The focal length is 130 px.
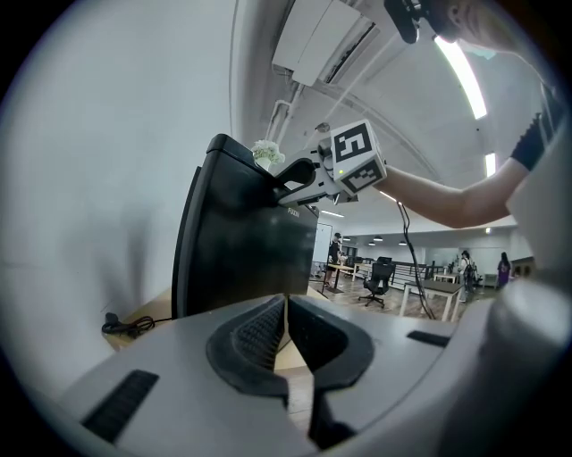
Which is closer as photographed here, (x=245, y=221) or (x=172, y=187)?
(x=245, y=221)

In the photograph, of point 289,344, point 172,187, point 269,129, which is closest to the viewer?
point 289,344

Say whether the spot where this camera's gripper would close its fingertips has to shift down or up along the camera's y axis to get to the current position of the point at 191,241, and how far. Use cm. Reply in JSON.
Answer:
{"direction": "up", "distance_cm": 3.5}

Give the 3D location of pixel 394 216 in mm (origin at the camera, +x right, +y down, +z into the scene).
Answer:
(4332, -437, 4487)

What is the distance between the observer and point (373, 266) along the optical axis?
8.752 feet

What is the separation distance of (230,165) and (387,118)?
302.9 cm

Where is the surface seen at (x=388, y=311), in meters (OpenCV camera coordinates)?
(2.201, 1.813, 2.183)

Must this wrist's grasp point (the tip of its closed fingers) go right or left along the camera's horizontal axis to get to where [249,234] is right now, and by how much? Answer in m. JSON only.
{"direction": "left", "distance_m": 0.069}

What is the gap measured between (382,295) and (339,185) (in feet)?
15.676

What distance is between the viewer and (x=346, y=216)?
5363 mm

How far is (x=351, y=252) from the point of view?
553.5 centimetres

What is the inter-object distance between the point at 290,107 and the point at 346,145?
203.2 centimetres

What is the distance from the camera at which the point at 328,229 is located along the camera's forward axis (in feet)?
10.735

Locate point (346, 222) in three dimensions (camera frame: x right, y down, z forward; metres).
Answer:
(2.563, -0.199, 5.376)

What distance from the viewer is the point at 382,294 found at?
8.136ft

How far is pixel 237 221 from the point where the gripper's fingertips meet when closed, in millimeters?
141

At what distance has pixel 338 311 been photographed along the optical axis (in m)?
0.072

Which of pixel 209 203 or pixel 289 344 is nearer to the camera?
pixel 209 203

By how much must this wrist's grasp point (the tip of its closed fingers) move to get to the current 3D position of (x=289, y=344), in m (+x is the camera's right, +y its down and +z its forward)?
(0.006, 0.355, 0.274)

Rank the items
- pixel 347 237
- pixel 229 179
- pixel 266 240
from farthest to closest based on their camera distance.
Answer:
pixel 347 237, pixel 266 240, pixel 229 179

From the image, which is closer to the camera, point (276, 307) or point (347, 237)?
point (276, 307)

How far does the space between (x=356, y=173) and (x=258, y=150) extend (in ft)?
1.683

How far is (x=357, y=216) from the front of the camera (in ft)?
16.941

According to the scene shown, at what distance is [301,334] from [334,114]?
3.205 meters

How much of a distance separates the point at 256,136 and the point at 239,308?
144.79 inches

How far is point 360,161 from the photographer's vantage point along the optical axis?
0.459 ft

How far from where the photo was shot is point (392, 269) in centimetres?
244.7
